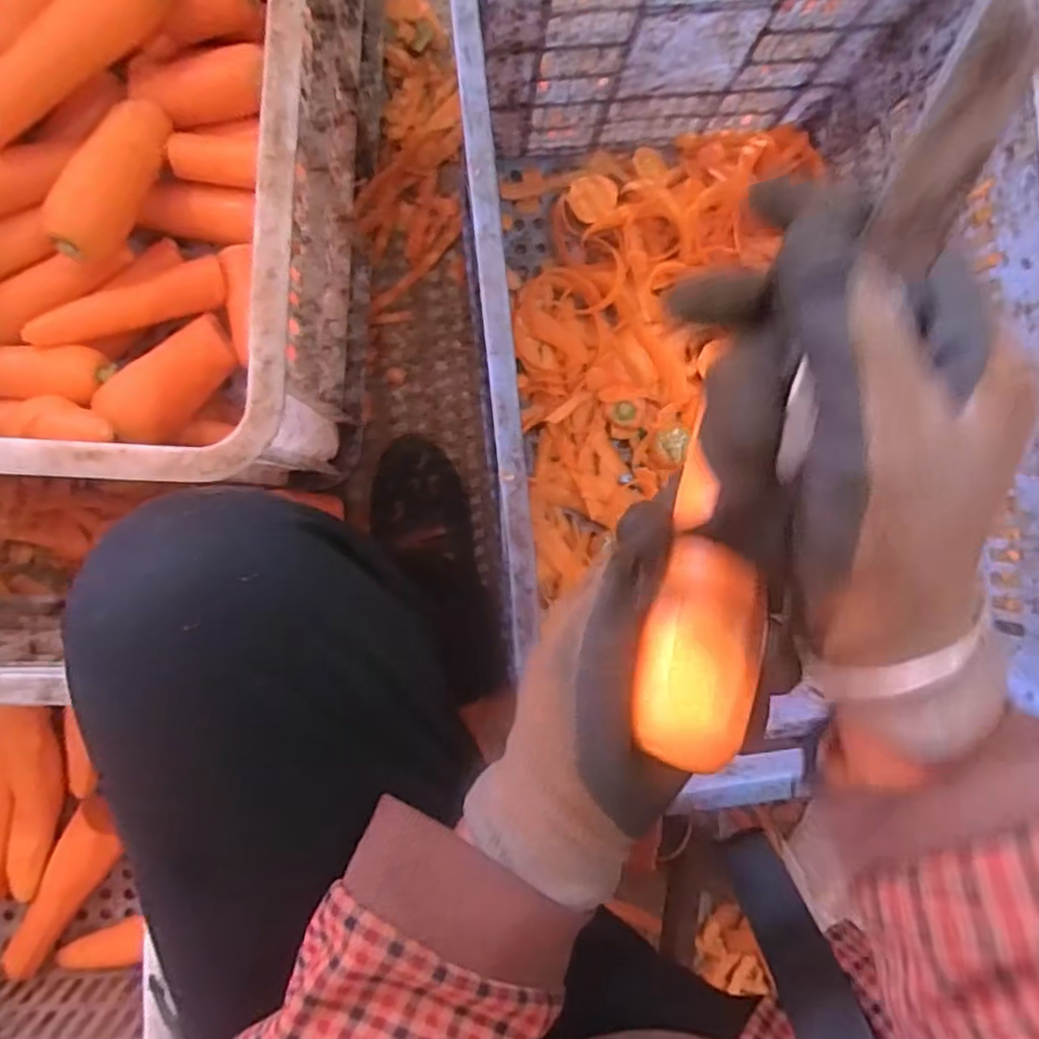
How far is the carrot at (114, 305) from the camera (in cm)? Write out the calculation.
Opposite edges: (20, 335), (224, 280)
Physical span ≈ 16.4 cm
Apparent span = √((224 − 20)² + (335 − 280)²) = 211 px
Focal length ≈ 710 px
Depth = focal length × physical span / apparent span = 710 × 16.4 / 211 = 55.2 cm
